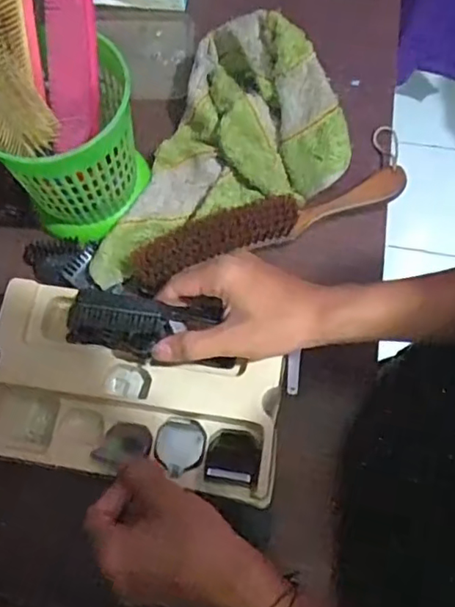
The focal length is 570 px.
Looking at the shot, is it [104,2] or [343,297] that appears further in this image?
[104,2]

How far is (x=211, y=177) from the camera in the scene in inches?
21.08

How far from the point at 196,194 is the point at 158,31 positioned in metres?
0.204

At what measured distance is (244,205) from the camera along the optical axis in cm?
50.1

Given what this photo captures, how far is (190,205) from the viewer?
1.746 ft

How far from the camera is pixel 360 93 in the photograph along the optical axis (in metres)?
0.586

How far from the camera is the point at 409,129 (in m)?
1.538

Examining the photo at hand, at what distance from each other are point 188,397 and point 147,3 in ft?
1.441

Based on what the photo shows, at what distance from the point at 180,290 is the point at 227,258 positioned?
43 millimetres

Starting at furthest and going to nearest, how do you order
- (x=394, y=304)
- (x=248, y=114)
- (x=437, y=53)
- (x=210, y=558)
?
(x=437, y=53) > (x=248, y=114) > (x=394, y=304) > (x=210, y=558)

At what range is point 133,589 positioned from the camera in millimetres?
338

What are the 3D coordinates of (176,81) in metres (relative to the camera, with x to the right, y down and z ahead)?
(-0.053, -0.231, 0.583)

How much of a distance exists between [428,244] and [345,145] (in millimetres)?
1254

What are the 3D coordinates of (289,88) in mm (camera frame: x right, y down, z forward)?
(55, -192, 509)

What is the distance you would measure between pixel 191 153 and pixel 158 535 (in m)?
0.334

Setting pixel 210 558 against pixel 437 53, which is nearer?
pixel 210 558

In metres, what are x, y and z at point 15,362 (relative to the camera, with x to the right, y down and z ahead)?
(-0.165, 0.046, 0.441)

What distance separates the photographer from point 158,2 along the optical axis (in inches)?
24.26

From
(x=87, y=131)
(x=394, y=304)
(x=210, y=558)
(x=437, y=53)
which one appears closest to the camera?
(x=210, y=558)

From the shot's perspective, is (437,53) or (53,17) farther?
(437,53)

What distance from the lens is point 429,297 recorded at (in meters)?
0.374

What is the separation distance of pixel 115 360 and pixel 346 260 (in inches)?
9.14

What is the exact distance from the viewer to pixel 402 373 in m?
0.435
